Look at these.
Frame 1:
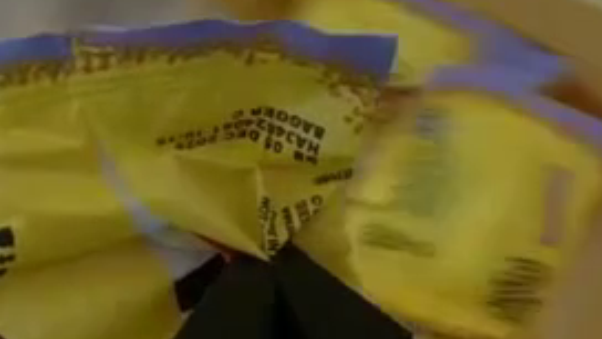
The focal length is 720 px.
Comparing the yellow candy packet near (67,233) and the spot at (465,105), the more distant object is the spot at (465,105).
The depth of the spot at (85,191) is 3.8 inches.
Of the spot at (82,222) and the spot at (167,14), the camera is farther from the spot at (167,14).
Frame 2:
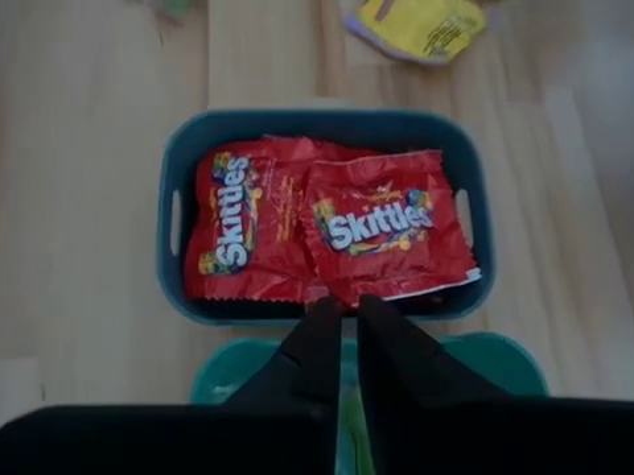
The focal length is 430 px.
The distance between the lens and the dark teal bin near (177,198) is 8.2 inches.
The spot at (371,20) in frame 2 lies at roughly 11.8 inches from the camera.
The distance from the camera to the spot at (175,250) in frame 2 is 8.0 inches.
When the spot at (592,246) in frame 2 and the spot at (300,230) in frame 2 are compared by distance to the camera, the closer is the spot at (300,230) in frame 2.
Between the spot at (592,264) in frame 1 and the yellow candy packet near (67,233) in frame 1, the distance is 7.5 inches.
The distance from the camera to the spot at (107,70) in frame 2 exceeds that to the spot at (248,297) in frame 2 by 3.0 inches.
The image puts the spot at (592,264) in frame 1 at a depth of 9.5 inches.
